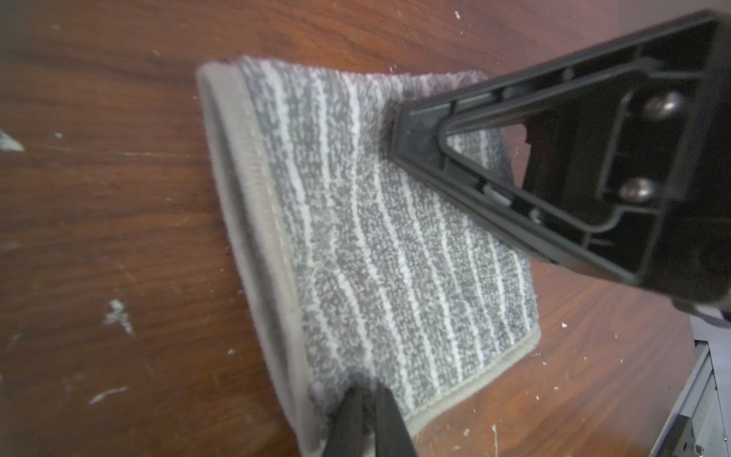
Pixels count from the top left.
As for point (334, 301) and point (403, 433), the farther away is point (334, 301).
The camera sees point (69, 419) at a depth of 0.069 metres.
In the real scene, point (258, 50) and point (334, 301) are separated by 0.096 metres, point to point.
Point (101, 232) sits 0.075 metres from the camera.
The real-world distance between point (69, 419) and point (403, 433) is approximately 0.091 metres.
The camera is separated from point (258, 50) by 0.101 metres.
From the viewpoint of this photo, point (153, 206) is 0.082 metres away.
